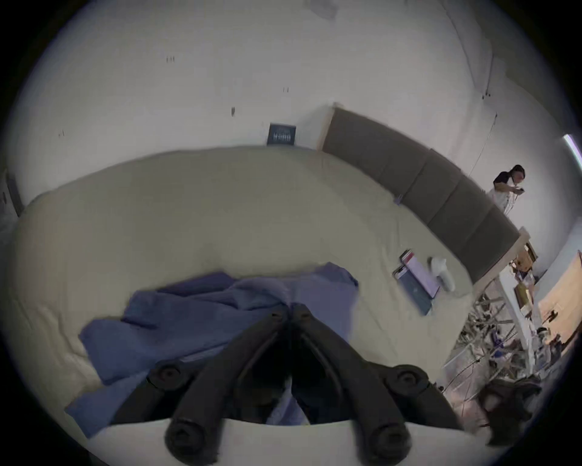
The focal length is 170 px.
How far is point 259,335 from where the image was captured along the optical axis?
0.075 metres

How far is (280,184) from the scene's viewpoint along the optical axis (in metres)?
0.536

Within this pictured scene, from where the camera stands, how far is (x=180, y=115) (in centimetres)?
56.5

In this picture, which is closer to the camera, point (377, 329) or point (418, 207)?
point (377, 329)

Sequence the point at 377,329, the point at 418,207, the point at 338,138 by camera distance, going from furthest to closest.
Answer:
the point at 338,138, the point at 418,207, the point at 377,329

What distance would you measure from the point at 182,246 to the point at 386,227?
0.552 meters

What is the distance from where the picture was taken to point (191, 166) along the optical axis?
51.7cm

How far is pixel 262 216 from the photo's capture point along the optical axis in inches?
15.89

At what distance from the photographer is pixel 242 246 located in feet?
1.072

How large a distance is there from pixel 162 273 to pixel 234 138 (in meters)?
0.817

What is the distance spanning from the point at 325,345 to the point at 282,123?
106.6 cm

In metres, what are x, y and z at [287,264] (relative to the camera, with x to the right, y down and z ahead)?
(-0.008, 0.058, 0.324)

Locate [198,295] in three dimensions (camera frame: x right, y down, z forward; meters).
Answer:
(-0.132, 0.089, 0.212)

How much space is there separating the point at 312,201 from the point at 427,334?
478 mm

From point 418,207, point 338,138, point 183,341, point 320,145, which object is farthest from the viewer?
point 320,145

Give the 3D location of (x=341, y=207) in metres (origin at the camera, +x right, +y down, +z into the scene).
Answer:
(0.154, -0.081, 0.514)

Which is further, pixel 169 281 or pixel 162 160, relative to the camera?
pixel 162 160

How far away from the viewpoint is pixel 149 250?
256mm

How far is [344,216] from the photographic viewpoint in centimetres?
48.5

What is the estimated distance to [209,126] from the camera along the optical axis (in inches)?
27.01

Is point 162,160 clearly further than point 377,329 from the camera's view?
Yes

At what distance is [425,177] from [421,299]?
48.2 centimetres

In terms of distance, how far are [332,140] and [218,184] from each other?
75.2 cm
